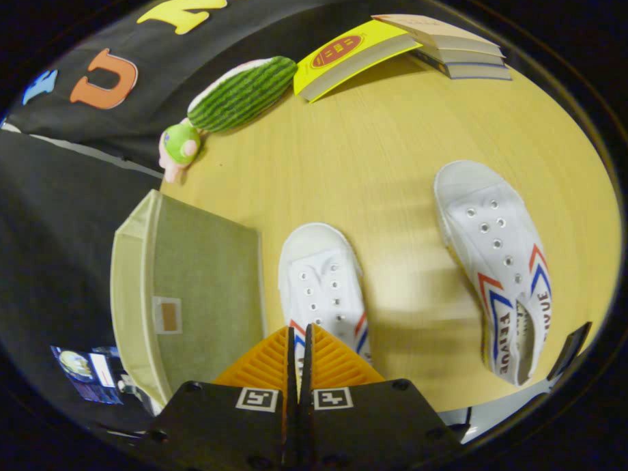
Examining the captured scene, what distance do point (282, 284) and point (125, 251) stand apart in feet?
0.961

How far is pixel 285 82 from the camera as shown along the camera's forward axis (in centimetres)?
36.3

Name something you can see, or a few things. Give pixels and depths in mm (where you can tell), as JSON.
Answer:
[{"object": "olive fabric storage box", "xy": [196, 278], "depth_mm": 202}, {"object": "white canvas shoe", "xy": [321, 282]}, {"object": "yellow book", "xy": [343, 56]}, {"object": "wooden table", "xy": [374, 142], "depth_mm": 274}, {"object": "green striped plush toy", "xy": [241, 94], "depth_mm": 342}]

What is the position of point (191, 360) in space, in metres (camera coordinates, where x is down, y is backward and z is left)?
(0.138, -0.152, 0.115)

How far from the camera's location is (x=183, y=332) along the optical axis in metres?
0.160

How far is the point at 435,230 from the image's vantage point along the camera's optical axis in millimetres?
206

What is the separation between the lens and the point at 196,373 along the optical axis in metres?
0.148

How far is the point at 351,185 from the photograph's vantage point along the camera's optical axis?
0.271m

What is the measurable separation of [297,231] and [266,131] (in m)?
0.291

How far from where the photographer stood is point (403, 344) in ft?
0.591

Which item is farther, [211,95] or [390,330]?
[211,95]

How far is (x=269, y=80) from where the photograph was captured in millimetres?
337

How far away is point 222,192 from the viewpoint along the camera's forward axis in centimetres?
40.7

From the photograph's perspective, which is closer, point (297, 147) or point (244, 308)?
point (244, 308)

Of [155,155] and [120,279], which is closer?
[120,279]

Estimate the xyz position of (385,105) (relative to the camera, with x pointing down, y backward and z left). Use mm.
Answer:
(-241, -281, -120)

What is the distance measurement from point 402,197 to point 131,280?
0.440m

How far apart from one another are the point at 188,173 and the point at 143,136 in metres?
0.404
